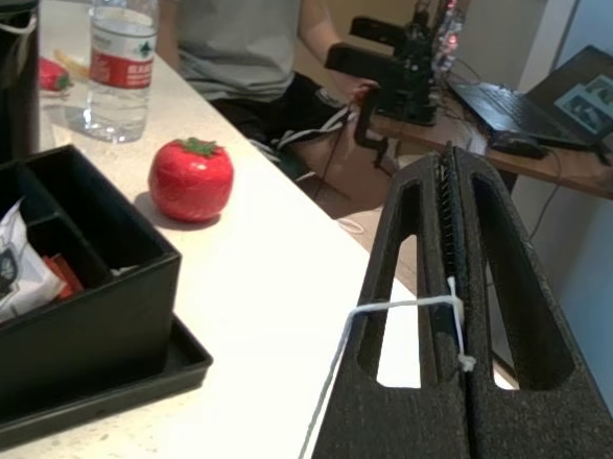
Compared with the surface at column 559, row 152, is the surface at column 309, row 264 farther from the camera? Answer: Nope.
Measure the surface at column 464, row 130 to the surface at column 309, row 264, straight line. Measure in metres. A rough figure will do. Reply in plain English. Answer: I'd say 0.7 m.
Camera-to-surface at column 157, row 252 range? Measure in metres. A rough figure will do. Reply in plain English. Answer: 0.4 m or so.
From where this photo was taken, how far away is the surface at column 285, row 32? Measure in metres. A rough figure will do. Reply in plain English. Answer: Approximately 1.5 m.
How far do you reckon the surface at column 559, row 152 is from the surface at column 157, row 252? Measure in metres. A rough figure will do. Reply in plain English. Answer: It's about 1.0 m.
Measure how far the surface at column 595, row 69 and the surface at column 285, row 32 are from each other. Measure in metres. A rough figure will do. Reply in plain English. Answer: Estimated: 0.7 m.
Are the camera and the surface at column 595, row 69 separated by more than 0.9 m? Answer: Yep.
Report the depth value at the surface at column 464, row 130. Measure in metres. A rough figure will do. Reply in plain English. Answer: About 1.2 m from the camera.
